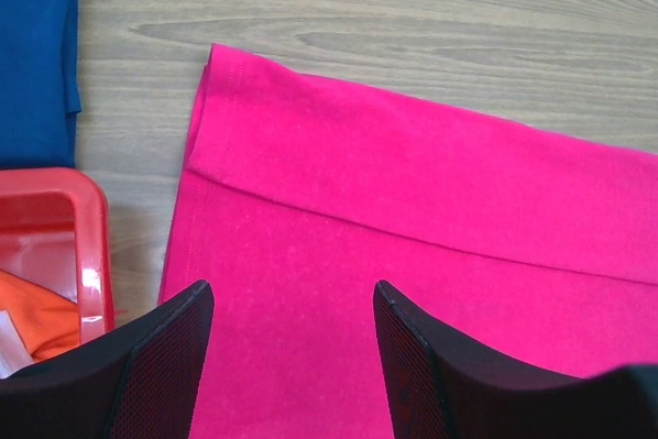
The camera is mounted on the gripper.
1. Sweeping sideways from the photo's centre, which direction gets you to the dark blue cloth located at (x=15, y=13) before you hit the edge, right or left?
left
2. Sorting detections by x descending, would the dark blue cloth located at (x=15, y=13) come after or before an object sitting exactly at the image centre?
after
